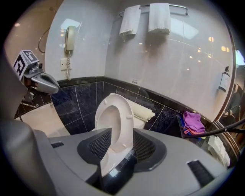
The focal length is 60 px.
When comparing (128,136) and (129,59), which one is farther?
(129,59)

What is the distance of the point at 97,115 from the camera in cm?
46.8

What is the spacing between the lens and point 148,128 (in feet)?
1.66

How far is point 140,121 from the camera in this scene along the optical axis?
0.41 meters

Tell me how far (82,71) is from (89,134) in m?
0.58

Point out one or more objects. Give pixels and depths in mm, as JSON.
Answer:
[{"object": "upright seat", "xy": [114, 118], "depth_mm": 410}]

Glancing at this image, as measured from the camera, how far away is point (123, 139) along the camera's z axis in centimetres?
34.5

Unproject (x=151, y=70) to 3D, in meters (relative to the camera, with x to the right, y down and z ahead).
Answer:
(0.203, -0.212, 0.361)

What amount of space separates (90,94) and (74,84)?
21.6 cm

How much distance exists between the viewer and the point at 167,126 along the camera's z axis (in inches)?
15.57

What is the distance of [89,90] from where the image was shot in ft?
1.90

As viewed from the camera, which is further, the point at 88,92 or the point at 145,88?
the point at 88,92

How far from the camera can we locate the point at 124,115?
1.058 ft

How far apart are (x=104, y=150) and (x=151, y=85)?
0.45 meters

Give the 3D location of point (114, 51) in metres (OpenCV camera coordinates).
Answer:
(-0.082, -0.478, 0.474)

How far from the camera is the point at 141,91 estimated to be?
453 mm

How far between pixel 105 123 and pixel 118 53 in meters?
0.65

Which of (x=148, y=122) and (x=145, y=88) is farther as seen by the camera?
(x=148, y=122)
